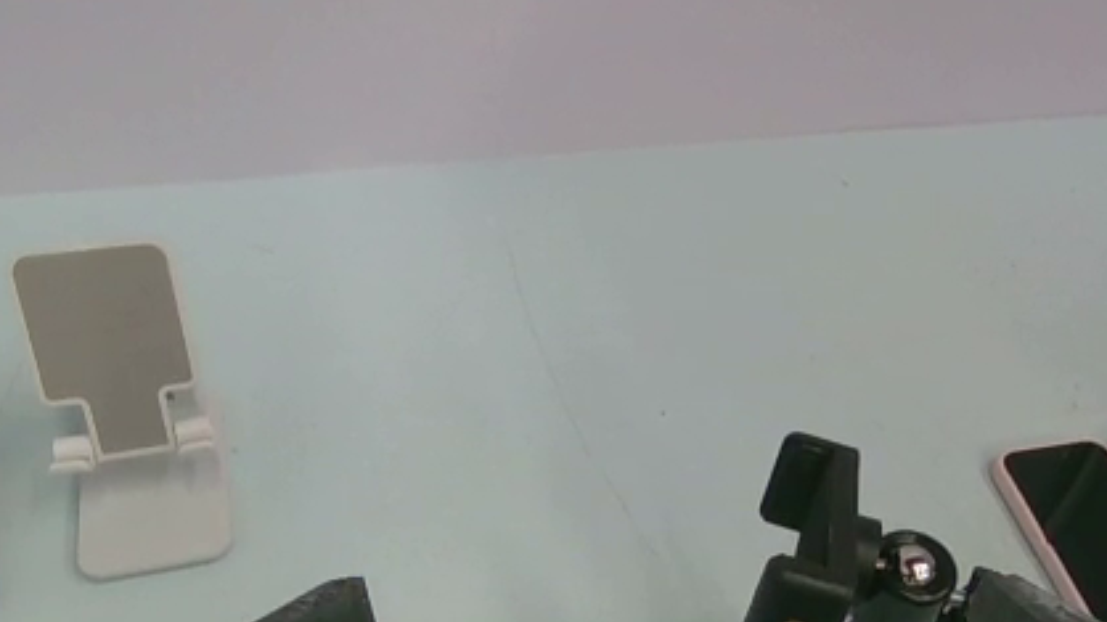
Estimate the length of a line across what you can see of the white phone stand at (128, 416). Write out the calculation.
Actual span ≈ 14.5 cm
Edges: (96, 248), (159, 571)
Span in the image = √((159 - 96)² + (571 - 248)²) = 329 px
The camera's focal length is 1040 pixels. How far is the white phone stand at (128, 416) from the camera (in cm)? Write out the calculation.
Distance = focal length · actual span / span in the image = 1040 · 14.5 / 329 = 45.8 cm
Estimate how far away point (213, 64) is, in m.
0.610
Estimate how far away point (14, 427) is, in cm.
51.5
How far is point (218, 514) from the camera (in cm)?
49.0
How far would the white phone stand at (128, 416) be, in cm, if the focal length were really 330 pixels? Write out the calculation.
Distance = focal length · actual span / span in the image = 330 · 14.5 / 329 = 14.5 cm
